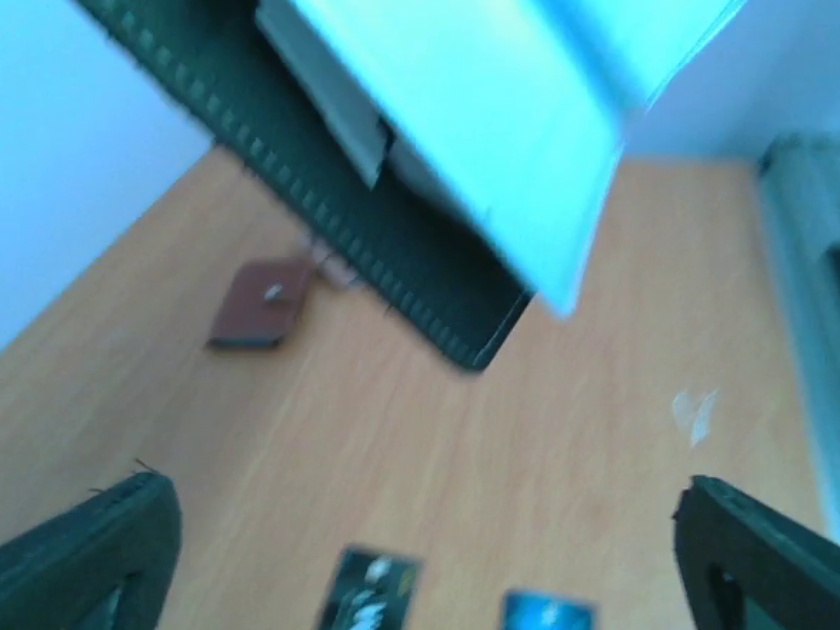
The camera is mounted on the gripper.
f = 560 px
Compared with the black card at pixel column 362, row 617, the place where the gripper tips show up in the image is higher.
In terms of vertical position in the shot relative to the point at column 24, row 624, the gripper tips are further up.
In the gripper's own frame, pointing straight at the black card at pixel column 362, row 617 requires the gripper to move down.
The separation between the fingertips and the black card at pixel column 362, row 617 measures 11 inches.
